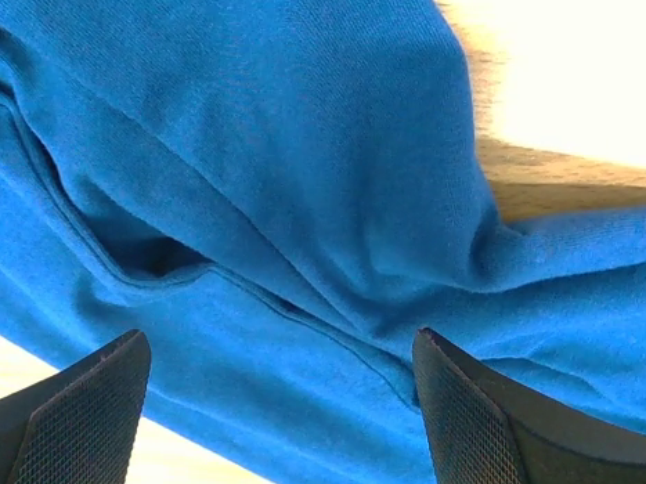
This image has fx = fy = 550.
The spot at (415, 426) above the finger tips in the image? No.
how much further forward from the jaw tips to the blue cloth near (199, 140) Approximately 3.0 centimetres.
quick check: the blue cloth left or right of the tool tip Left.
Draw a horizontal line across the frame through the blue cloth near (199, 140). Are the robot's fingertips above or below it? Below.
